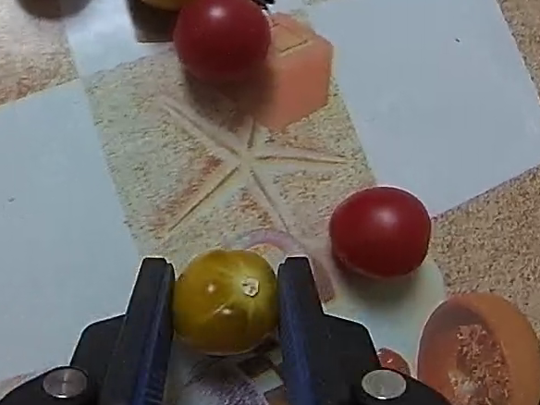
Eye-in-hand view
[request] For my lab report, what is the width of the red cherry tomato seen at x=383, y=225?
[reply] 0.9 inches
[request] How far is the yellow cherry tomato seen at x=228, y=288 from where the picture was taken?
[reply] 4.5 inches
